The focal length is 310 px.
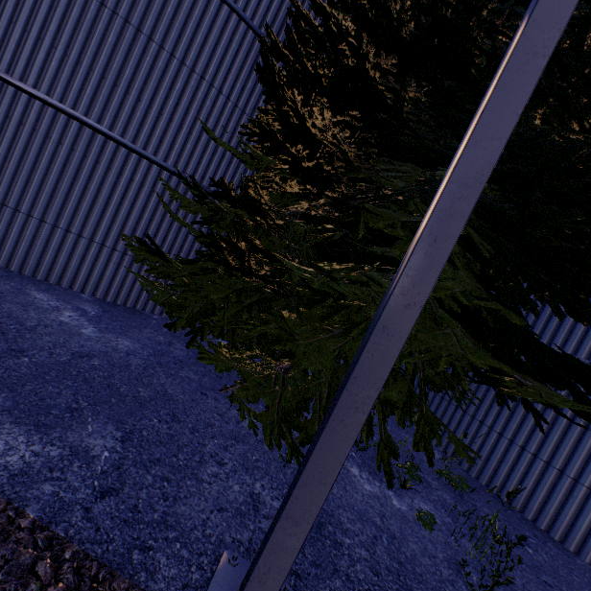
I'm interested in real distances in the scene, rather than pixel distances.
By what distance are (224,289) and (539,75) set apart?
419cm

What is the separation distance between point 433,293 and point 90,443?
10.7 ft

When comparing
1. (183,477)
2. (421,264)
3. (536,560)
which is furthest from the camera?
(536,560)

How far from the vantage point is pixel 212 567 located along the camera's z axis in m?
1.97

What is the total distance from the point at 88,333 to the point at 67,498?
2.81 m

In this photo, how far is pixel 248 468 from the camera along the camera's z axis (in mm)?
3077

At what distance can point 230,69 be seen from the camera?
5879mm

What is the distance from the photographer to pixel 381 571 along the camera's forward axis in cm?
260

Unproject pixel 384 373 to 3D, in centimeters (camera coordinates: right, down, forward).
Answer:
(47, 41, 162)

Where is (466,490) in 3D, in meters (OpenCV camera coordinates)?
(2.85, 3.26, 5.12)

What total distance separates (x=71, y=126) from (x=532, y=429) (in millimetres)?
9484

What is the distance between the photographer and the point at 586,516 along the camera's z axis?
4.74 m

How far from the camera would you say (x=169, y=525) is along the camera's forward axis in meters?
2.11

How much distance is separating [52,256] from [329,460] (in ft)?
19.7

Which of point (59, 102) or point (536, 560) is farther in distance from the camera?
point (59, 102)

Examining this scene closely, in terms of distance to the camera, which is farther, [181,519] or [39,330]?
[39,330]

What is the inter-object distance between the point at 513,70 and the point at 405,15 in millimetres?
2324

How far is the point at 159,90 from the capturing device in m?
5.43

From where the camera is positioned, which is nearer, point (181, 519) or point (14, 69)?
point (181, 519)

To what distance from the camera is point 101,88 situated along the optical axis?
200 inches

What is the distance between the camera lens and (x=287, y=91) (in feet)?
13.6

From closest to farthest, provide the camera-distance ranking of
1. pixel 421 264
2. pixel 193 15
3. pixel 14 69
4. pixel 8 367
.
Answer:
pixel 421 264, pixel 8 367, pixel 14 69, pixel 193 15

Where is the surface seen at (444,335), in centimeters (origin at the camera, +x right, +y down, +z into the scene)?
(196, 53, 405)
